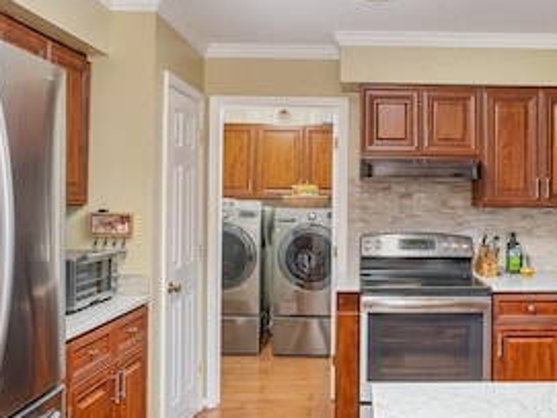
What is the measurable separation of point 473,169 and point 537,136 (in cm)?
46

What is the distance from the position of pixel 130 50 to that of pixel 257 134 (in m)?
2.62

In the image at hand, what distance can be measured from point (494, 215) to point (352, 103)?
3.96 feet

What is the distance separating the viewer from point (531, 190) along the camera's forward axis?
3.69 m

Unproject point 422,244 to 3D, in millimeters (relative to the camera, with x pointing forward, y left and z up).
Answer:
(3965, -930, -222)

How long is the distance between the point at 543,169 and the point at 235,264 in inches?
116

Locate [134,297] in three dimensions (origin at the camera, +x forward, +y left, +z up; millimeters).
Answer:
(3218, 662, -419)

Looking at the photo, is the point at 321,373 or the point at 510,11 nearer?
the point at 510,11

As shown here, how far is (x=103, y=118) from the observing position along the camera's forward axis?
3.35 metres

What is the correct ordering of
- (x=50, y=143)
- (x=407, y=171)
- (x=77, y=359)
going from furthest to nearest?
(x=407, y=171), (x=77, y=359), (x=50, y=143)

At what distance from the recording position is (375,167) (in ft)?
12.5

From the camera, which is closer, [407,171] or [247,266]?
[407,171]

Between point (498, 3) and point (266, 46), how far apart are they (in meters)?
1.62

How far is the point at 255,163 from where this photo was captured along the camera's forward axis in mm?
5886

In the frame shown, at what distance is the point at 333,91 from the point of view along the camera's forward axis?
419cm

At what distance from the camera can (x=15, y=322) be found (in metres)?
1.64

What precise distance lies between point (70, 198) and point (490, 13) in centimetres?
231

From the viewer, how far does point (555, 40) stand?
3595mm

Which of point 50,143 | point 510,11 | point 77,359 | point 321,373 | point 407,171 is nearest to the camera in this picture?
point 50,143

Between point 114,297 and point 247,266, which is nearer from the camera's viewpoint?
point 114,297

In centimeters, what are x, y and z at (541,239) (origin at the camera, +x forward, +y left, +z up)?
(400, -176, -21)

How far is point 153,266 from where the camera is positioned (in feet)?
10.9

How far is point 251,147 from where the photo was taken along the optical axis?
588 cm
